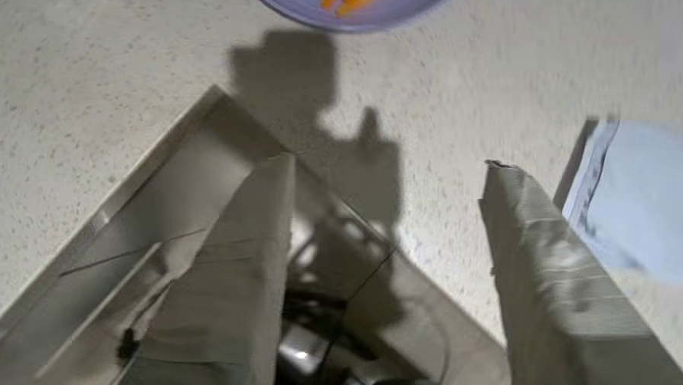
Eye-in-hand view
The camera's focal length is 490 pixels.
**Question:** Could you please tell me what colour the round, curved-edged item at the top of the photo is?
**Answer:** It's purple.

**Question:** how far the pale blue sheet at (678,208) from point (598,99)
(in cm) Number only.
**Answer:** 10.2

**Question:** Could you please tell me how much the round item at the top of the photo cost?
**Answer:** I'm sorry, but its price can't be told from the photo.

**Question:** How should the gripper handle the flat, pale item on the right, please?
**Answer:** Please grip it gently by an edge so that it doesn't crease or tear.

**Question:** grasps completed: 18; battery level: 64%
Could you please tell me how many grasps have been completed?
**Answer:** 18 grasps.

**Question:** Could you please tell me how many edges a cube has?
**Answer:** Twelve edges.

